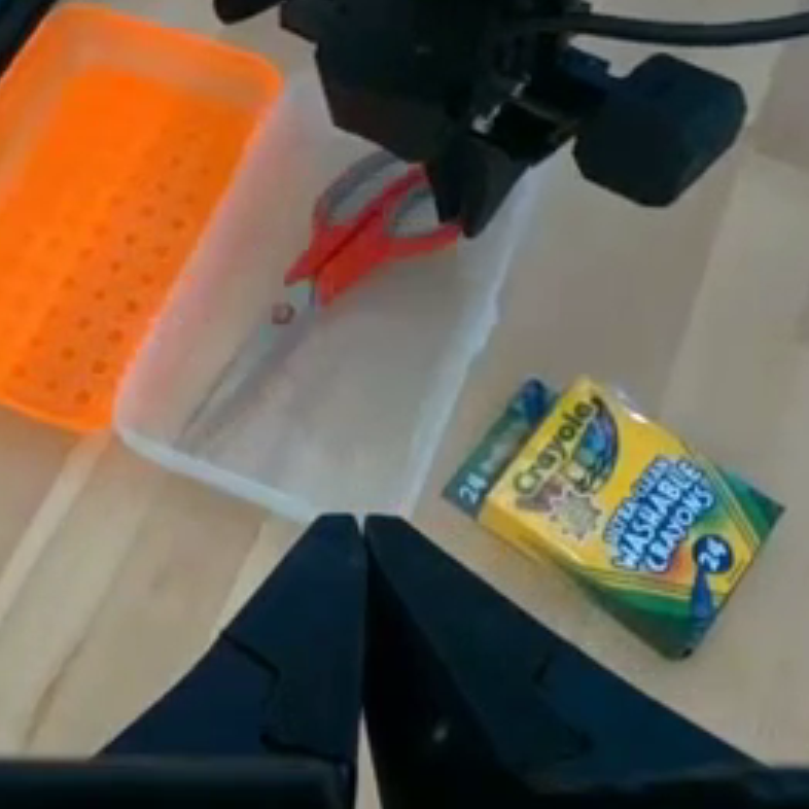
The yellow-green crayon box at (578, 480): which way does the red-handled scissors at (378, 226) have to move to get there, right or left?
Answer: Right
Which way in the image, up or down, should the robot move the yellow-green crayon box at (578, 480) to put it at the red-handled scissors at (378, 226)?
Answer: Up
Estimate the width of the yellow-green crayon box at (578, 480): is it below 9.5 cm? Write 1 for yes and 0 for no.
Answer: 1
